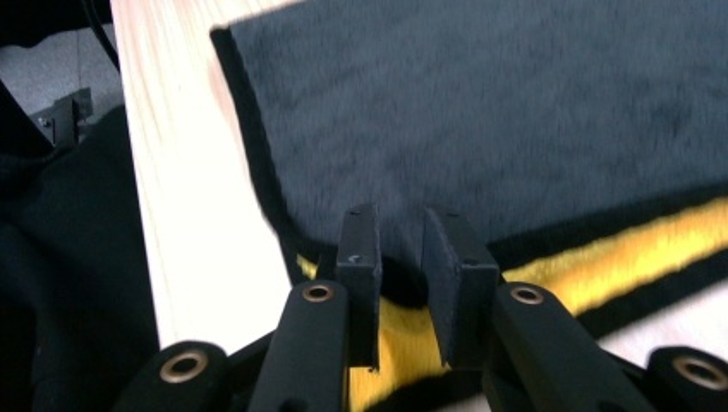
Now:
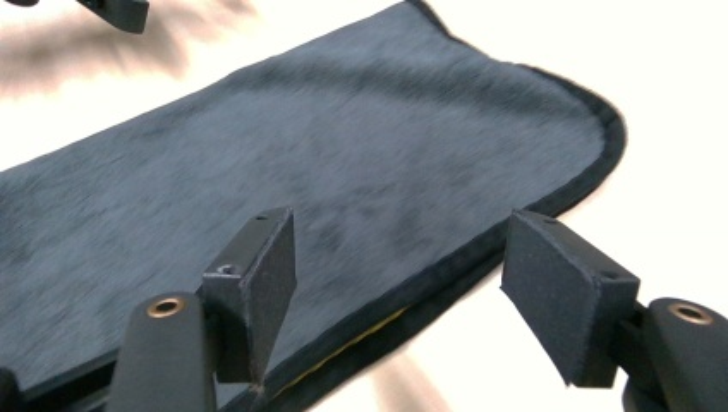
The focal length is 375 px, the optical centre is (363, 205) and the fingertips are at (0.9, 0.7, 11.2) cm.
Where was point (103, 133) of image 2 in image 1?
out of view
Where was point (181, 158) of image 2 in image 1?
[441, 19]
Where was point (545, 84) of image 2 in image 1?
out of view
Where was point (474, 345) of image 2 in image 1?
out of view
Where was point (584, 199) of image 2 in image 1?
out of view
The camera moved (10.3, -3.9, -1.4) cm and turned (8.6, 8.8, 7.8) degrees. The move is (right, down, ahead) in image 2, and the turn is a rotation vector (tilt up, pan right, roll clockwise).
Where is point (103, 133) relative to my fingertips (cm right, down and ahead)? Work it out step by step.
In image 1: out of view, so can't triangulate
Depth: about 21.6 cm
Right of the camera = (x - centre x) * depth / focal length = (103 - 363) * 21.6 / 375 = -15.0 cm
Down from the camera = (y - centre y) * depth / focal length = (133 - 205) * 21.6 / 375 = -4.1 cm
From the fingertips = (right, down, depth) - fingertips = (-15.0, -4.1, 21.6) - (0.9, 0.7, 11.2) = (-15.9, -4.8, 10.4) cm
Would the fingertips close on that exact spot? no
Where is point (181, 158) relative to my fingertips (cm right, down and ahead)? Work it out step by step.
In image 1: (441, 19)
Lens distortion: small
With the camera's turn undone = (441, 19) rotated by (-8.6, -8.8, -7.8) degrees = (359, 82)
Shift in x = 359 - 181 = 178 px
Pixels from centre = 359 - 363 = -4 px
Depth = (focal length * move right - pixels from centre * move ahead) / shift = (375 * 10.3 - (-4) * (-1.4)) / 178 = (3862.5 - 5.6) / 178 = 3856.9 / 178 = 21.7 cm
Right of the camera = (x - centre x) * depth / focal length = (181 - 363) * 21.7 / 375 = -10.5 cm
Down from the camera = (y - centre y) * depth / focal length = (158 - 205) * 21.7 / 375 = -2.7 cm
From the fingertips = (right, down, depth) - fingertips = (-10.5, -2.7, 21.7) - (0.9, 0.7, 11.2) = (-11.4, -3.4, 10.5) cm
Would the fingertips close on that exact spot? no
